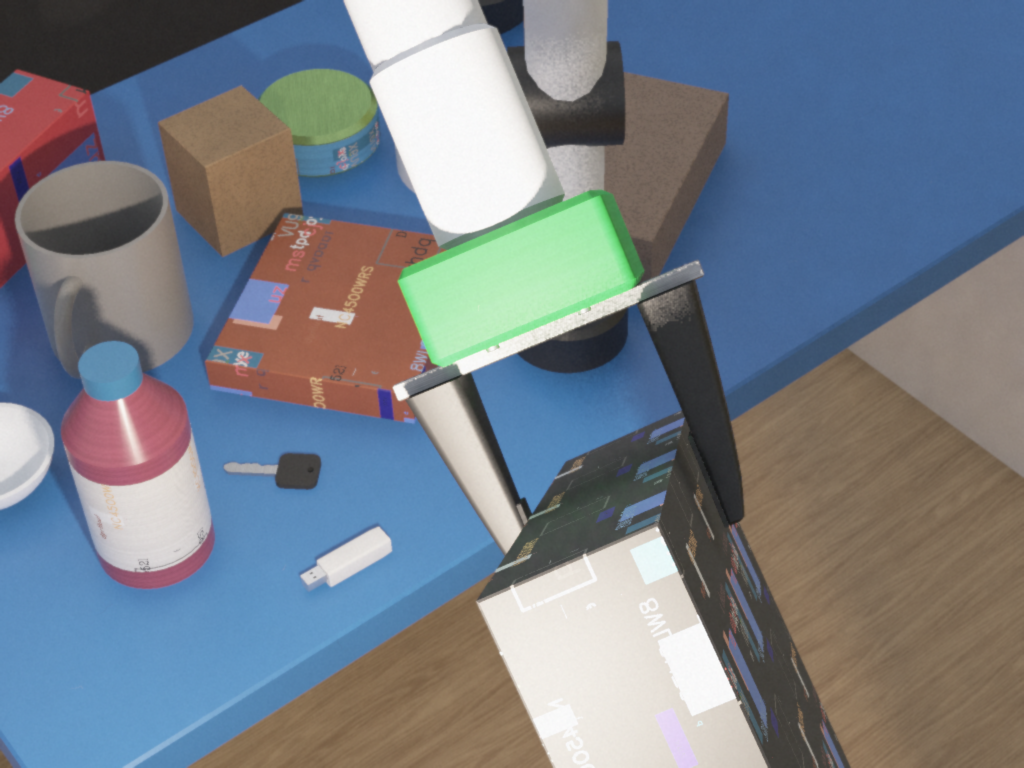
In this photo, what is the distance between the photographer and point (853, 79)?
4.229ft

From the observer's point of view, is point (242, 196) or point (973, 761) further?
point (973, 761)

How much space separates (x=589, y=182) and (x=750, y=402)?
0.607ft

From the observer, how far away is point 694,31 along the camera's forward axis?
1337mm

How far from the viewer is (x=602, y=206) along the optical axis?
1.972ft

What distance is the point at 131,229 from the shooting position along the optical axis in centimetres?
112.5

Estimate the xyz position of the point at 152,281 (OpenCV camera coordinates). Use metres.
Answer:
(-0.212, -0.060, 1.062)

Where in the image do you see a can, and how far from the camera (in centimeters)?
(326, 119), 121.7 centimeters

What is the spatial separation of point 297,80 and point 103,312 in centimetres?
27.0

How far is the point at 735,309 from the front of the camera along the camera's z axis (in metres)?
1.123

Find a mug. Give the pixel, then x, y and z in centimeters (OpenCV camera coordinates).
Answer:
(111, 282), at (-23.2, -5.9, 104.5)

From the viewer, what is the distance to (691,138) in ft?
3.860

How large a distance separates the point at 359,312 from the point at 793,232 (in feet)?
0.959

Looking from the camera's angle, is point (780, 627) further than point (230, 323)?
No

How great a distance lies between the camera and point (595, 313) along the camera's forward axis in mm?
628

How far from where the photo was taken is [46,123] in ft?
3.787

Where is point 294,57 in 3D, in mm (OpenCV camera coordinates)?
(-161, -241, 1329)

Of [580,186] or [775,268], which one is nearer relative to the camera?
[580,186]

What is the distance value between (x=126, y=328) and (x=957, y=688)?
109.8 centimetres
